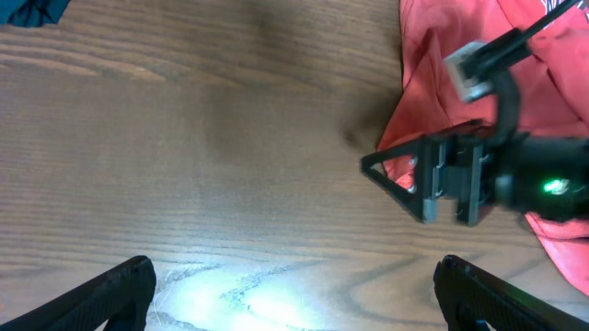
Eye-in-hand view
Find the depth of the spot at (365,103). about 340 millimeters
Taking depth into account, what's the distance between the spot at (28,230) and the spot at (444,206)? about 426 millimeters
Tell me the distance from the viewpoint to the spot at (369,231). about 331 millimeters
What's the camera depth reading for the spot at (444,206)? about 351 millimeters
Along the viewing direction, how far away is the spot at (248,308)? about 301 millimeters
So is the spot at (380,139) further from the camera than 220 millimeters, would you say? yes
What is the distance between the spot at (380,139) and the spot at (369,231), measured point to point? about 104 millimeters
